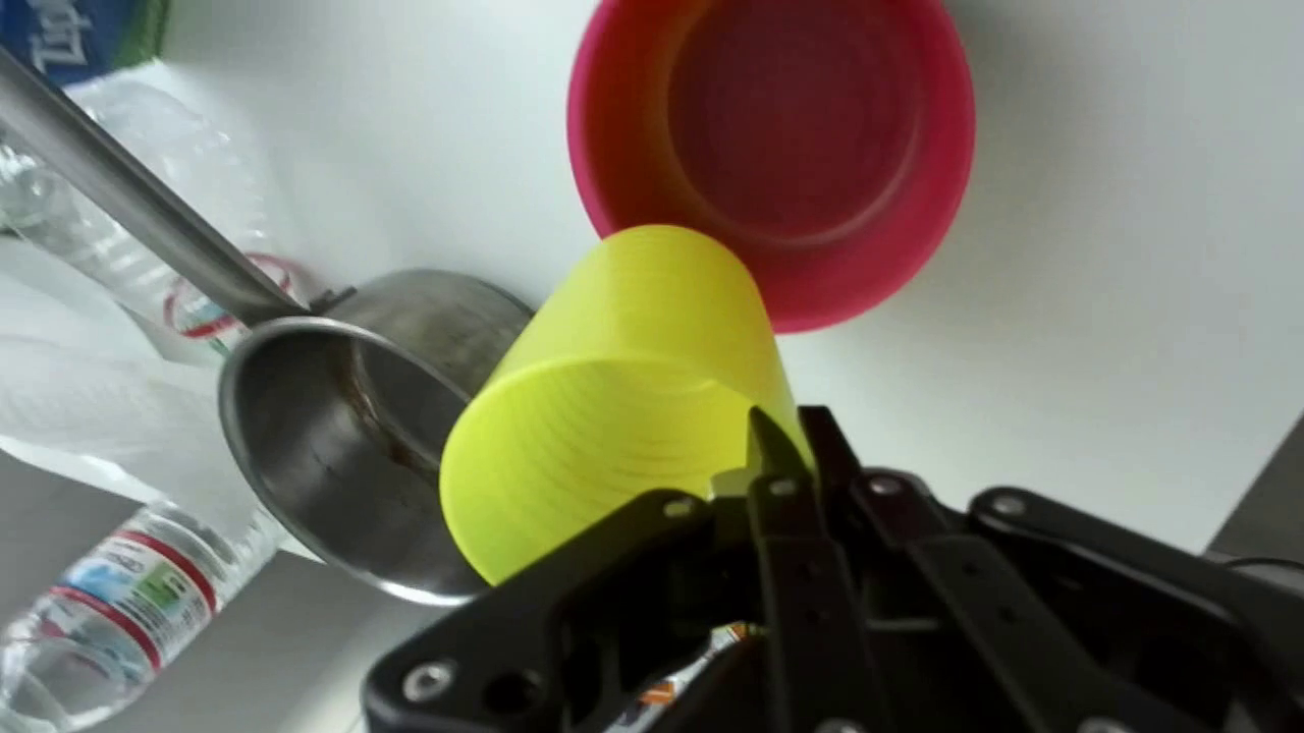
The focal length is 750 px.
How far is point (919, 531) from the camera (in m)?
0.112
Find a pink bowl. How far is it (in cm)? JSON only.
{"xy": [771, 113], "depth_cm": 26.2}
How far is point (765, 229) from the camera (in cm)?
28.3
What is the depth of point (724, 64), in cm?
25.9
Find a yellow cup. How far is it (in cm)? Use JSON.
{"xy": [563, 464], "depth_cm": 19.5}
